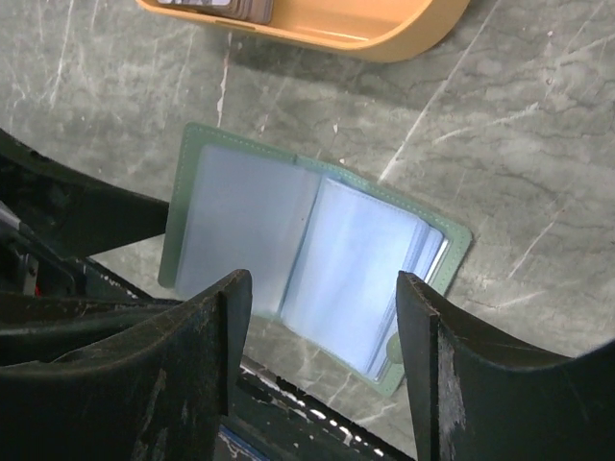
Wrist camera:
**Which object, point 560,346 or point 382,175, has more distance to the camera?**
point 382,175

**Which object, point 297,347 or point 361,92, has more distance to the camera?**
point 297,347

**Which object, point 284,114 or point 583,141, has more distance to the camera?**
point 284,114

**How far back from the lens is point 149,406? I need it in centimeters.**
7.4

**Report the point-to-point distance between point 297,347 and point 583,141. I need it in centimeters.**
19.0

